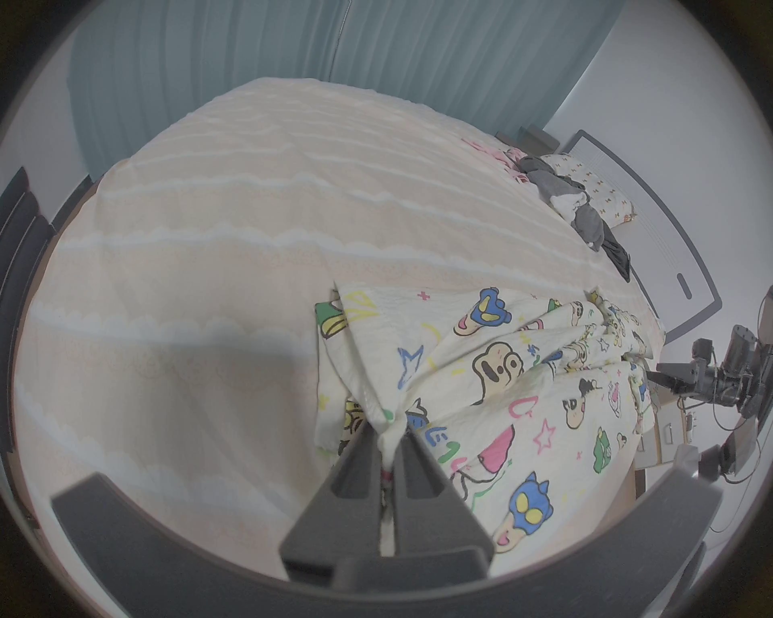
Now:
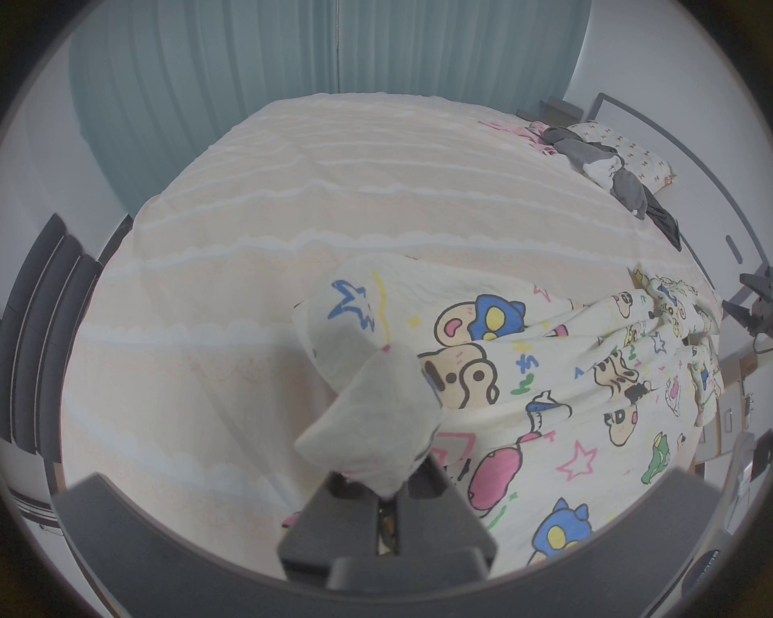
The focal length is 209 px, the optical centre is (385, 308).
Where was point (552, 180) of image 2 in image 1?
[522, 208]
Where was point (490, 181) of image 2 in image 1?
[469, 203]
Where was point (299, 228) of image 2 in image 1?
[286, 224]
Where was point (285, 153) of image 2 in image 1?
[272, 138]
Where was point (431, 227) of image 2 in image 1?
[415, 242]
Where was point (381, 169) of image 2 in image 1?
[369, 174]
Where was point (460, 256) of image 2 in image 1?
[440, 274]
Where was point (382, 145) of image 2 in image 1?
[371, 148]
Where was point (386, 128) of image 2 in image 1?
[376, 130]
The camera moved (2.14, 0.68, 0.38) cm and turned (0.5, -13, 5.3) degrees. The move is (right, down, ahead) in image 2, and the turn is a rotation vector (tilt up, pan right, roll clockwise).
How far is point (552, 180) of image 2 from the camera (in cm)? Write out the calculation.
Match in image 1: (522, 208)
Lens distortion: too large to triangulate
Depth by eye ~ 26.8 cm
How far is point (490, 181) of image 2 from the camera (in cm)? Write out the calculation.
Match in image 1: (469, 203)
Lens distortion: too large to triangulate
Depth by eye ~ 21.9 cm
